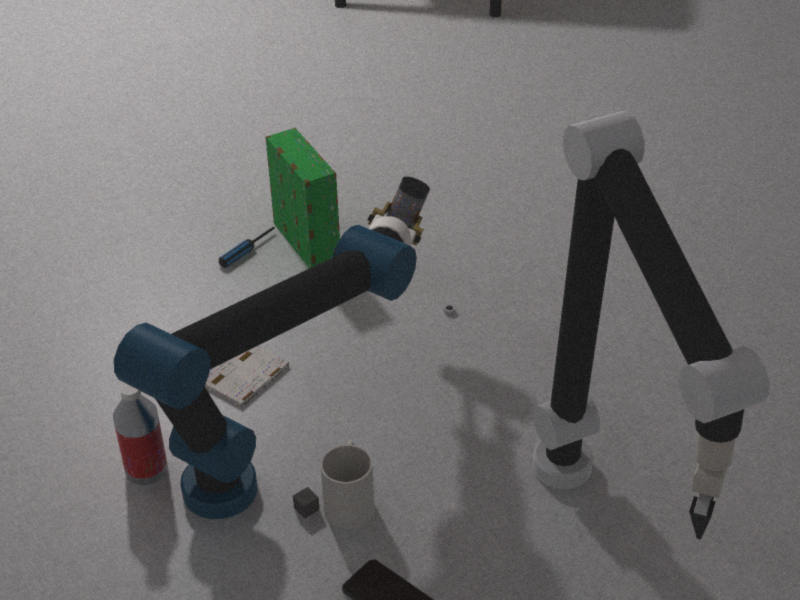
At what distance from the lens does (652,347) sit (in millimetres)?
2335

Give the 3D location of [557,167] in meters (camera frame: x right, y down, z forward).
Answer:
(0.323, -0.272, 2.749)

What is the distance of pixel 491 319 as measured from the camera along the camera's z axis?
2397 mm

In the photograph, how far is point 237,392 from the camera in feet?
7.390

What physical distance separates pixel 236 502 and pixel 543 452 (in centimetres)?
48.3

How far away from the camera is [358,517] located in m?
2.027

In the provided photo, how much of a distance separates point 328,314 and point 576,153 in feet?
2.744

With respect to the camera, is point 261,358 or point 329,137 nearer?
point 261,358

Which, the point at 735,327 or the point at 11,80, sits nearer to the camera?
the point at 735,327

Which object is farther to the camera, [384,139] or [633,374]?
[384,139]

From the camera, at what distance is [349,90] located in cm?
298.6

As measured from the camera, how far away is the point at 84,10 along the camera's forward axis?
3285 millimetres

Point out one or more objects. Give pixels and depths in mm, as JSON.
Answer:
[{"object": "screwdriver", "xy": [240, 250], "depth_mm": 2528}]

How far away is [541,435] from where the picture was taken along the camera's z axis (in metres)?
2.061

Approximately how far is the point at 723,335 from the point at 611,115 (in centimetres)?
31.6

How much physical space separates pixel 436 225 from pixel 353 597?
89.6cm

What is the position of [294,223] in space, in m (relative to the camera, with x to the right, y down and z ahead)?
(-0.197, -0.143, 2.504)

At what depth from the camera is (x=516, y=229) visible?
2595 mm
